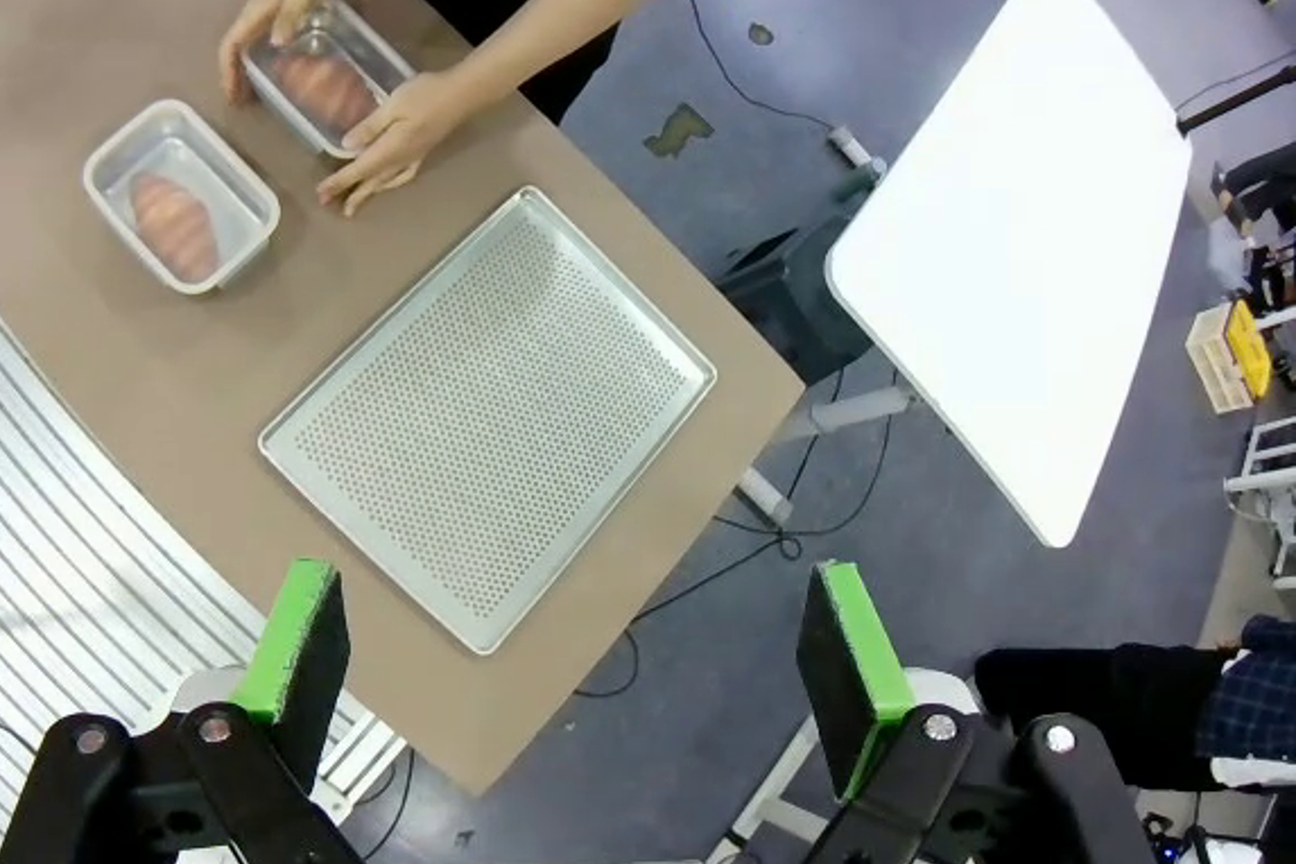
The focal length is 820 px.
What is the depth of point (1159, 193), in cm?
139.0
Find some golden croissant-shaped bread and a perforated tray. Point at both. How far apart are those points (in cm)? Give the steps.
Golden croissant-shaped bread: pixel (329, 89), depth ≈ 80.1 cm
Perforated tray: pixel (473, 435), depth ≈ 81.7 cm
Gap in the image plane ≈ 39.0 cm
Depth gap = 81.7 − 80.1 = 1.6 cm
Straight-line distance = √(gap in the image plane² + depth gap²) = √(39.0² + 1.6²) = 39.0 cm
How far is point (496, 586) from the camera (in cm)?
78.8
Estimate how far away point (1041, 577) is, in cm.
214.7
